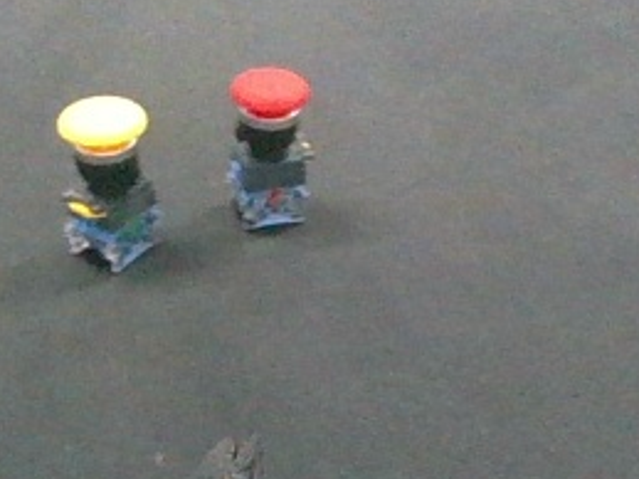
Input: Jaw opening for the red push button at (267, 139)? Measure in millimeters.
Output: 37 millimeters wide.
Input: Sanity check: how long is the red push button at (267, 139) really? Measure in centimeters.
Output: It's about 8.5 centimeters long.
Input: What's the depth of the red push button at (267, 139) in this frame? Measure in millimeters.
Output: Maybe 496 millimeters.
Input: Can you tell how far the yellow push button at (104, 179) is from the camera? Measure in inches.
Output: Its depth is about 18.2 inches.
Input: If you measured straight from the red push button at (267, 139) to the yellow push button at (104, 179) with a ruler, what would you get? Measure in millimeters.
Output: I'd say 82 millimeters.
